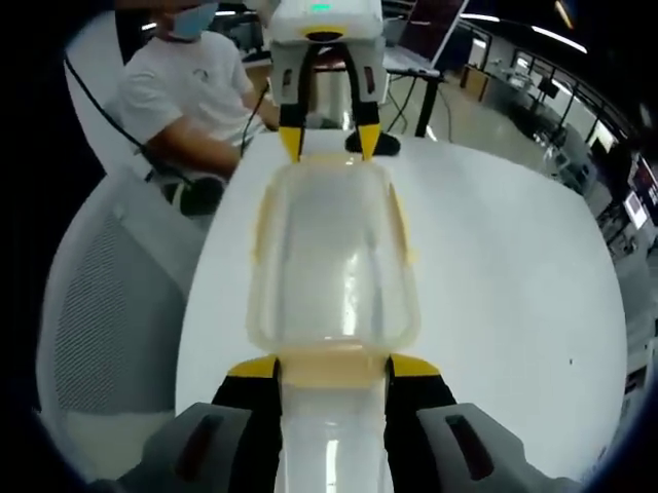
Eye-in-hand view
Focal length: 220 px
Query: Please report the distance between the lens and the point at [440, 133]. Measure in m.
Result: 1.80 m
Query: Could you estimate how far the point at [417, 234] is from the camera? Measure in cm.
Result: 27 cm
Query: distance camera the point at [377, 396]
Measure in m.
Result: 0.18 m
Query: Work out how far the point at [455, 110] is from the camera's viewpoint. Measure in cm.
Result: 224 cm
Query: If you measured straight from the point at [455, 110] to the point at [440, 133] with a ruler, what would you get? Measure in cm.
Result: 111 cm
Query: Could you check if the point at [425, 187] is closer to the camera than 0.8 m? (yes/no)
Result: Yes
